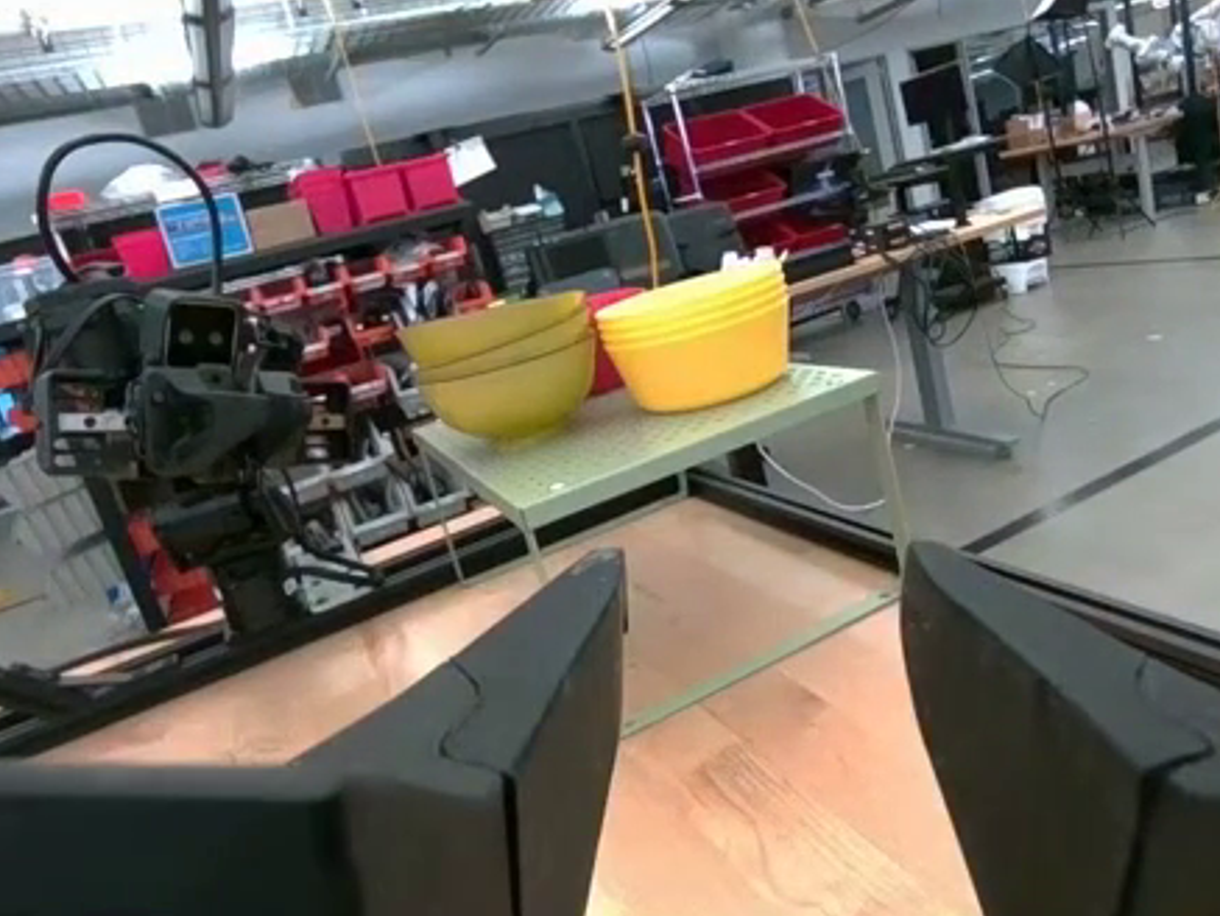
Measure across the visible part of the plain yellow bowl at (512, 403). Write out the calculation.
Actual size ~ 9.5 cm
Edge pixels: (434, 413), (589, 379)
Size in the image = sqrt((589 - 434)**2 + (413 - 379)**2) = 159 px
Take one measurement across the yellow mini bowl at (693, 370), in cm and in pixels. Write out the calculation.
Actual size ~ 9.5 cm
Edge pixels: (627, 384), (789, 342)
Size in the image = sqrt((789 - 627)**2 + (384 - 342)**2) = 167 px
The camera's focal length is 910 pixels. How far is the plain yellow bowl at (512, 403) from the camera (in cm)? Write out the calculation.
Distance from the camera = focal length * actual size / size in the image = 910 * 9.5 / 159 = 54.4 cm
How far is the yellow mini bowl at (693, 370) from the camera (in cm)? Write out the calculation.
Distance from the camera = focal length * actual size / size in the image = 910 * 9.5 / 167 = 51.8 cm
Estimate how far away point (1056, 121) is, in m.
5.346
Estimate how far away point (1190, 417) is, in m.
2.916
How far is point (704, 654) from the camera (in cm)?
52.7
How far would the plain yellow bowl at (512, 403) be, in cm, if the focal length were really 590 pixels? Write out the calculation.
Distance from the camera = focal length * actual size / size in the image = 590 * 9.5 / 159 = 35.3 cm
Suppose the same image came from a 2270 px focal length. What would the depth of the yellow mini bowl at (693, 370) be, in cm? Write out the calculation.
Distance from the camera = focal length * actual size / size in the image = 2270 * 9.5 / 167 = 129.1 cm
